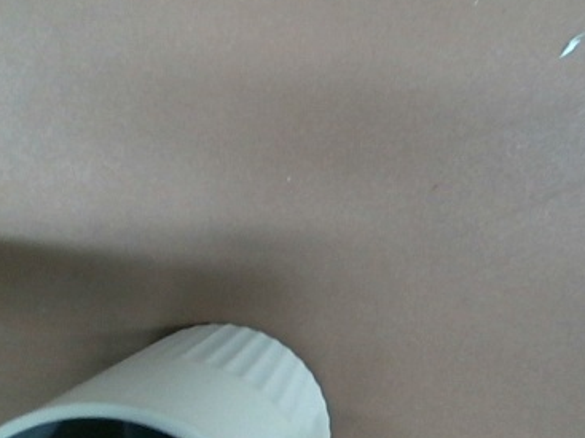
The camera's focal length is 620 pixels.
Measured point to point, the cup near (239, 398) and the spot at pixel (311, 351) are 5.9 centimeters apart.
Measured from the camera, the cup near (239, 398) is 15.0 centimeters away.
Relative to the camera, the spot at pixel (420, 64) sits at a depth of 19.9 centimeters.
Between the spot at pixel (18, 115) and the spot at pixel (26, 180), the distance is 2.2 centimeters.
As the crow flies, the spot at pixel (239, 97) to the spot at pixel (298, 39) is 2.7 centimeters.
